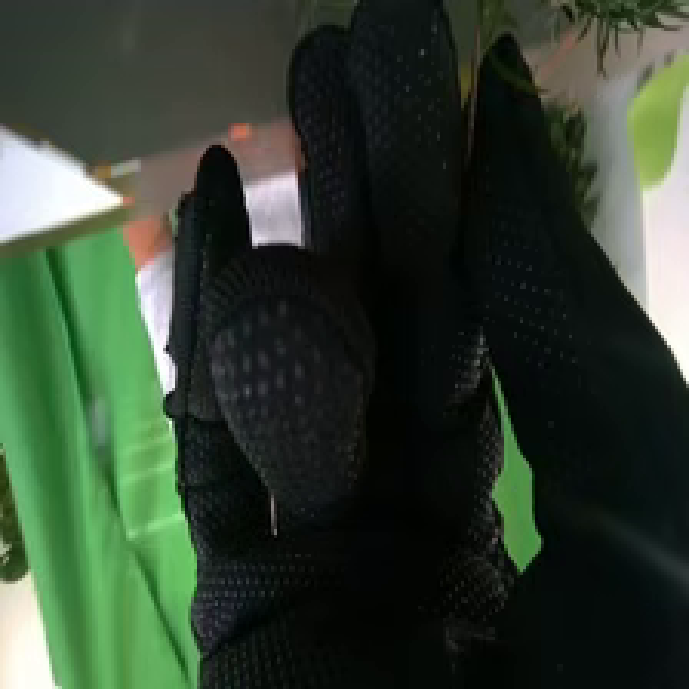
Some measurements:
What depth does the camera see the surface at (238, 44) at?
The depth is 7.8 in.
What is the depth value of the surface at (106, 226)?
15.4 in, roughly.
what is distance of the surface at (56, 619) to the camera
Somewhere near 45.9 in.
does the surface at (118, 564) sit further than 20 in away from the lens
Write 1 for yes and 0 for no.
1
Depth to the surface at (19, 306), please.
Close to 43.4 in.
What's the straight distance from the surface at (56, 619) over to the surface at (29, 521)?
I get 8.4 in.
